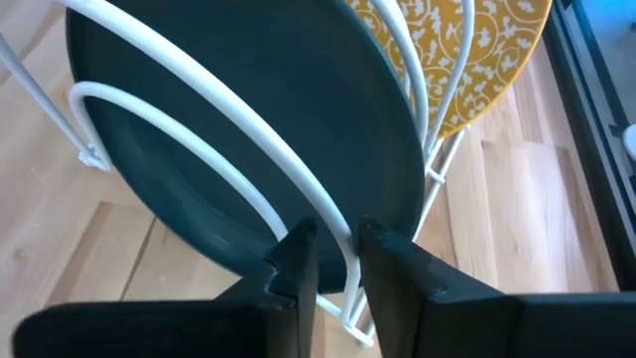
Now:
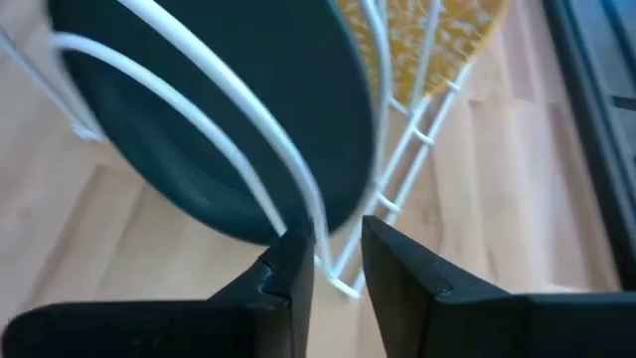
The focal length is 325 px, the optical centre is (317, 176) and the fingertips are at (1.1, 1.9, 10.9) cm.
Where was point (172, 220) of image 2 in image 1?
[184, 258]
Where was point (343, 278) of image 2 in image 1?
[358, 326]
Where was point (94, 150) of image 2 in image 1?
[100, 179]
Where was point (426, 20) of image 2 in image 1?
[450, 63]
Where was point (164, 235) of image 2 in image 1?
[174, 275]
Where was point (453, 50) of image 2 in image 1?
[475, 93]
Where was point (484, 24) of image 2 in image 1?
[507, 70]
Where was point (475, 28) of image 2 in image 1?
[499, 73]
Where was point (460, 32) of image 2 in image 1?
[483, 77]
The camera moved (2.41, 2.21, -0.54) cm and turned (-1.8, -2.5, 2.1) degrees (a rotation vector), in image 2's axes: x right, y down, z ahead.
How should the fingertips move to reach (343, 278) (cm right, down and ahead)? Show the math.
In image 1: (358, 326)
Lens distortion: small
With the camera's turn undone = (358, 326) rotated by (1.8, 2.5, -2.1) degrees = (377, 313)
Disparity in y = 313 - 278 = 35 px
Pixels from centre = 313 - 176 = 137 px
Depth = (focal length * move down - pixels from centre * move ahead) / disparity = (325 * 2.21 - 137 * (-0.54)) / 35 = (718.25 - (-73.98)) / 35 = 792.23 / 35 = 22.6 cm
Right of the camera = (x - centre x) * depth / focal length = (343 - 317) * 22.6 / 325 = 1.8 cm
Down from the camera = (y - centre y) * depth / focal length = (278 - 176) * 22.6 / 325 = 7.1 cm
From the fingertips = (right, down, depth) - fingertips = (1.8, 7.1, 22.6) - (1.1, 1.9, 10.9) = (0.7, 5.2, 11.7) cm
If I closed now, would that point be between the fingertips? no
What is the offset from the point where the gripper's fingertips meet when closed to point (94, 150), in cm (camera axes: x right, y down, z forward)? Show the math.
In image 1: (100, 179)
Lens distortion: small
With the camera's turn undone = (100, 179) rotated by (1.8, 2.5, -2.1) degrees = (120, 176)
Disparity in x = 120 - 94 = 26 px
Pixels from centre = 120 - 317 = -197 px
Depth = (focal length * move right - pixels from centre * move ahead) / disparity = (325 * 2.41 - (-197) * (-0.54)) / 26 = (783.25 - 106.38) / 26 = 676.87 / 26 = 26.0 cm
Right of the camera ≈ -18.1 cm
Down from the camera ≈ -2.1 cm
From the fingertips = (right, down, depth) - fingertips = (-18.1, -2.1, 26.0) - (1.1, 1.9, 10.9) = (-19.2, -4.0, 15.1) cm
If I closed now, would that point be between the fingertips? no
